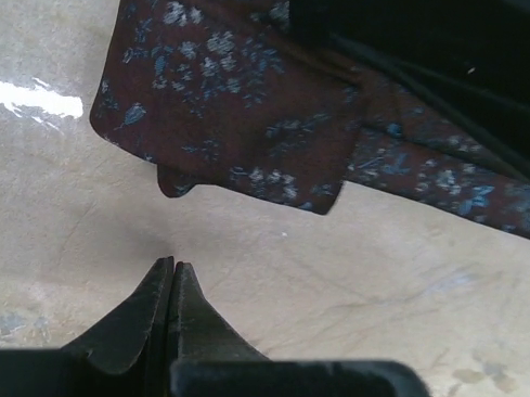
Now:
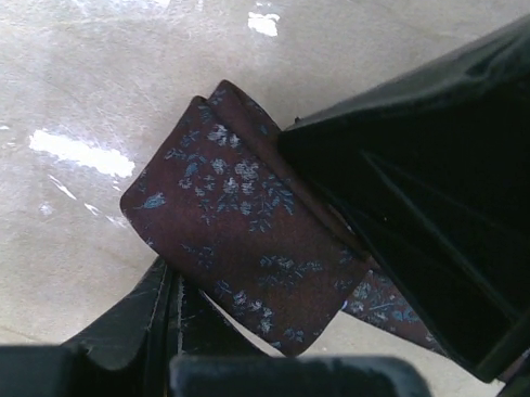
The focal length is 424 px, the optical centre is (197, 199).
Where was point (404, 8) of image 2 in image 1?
out of view
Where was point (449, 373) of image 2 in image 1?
[406, 243]
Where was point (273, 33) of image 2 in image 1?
out of view
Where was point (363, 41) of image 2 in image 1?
out of view
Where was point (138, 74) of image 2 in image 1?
out of view
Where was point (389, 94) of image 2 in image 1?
out of view
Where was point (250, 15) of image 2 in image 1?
out of view
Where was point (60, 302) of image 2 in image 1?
out of view
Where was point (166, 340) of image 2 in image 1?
on the gripper
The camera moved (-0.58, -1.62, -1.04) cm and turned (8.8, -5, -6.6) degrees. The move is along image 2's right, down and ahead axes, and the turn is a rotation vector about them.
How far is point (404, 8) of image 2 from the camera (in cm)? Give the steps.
In image 1: out of view, so can't triangulate
Estimated depth ≈ 12.8 cm
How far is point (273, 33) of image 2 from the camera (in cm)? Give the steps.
In image 1: out of view, so can't triangulate
Estimated depth ≈ 13.1 cm
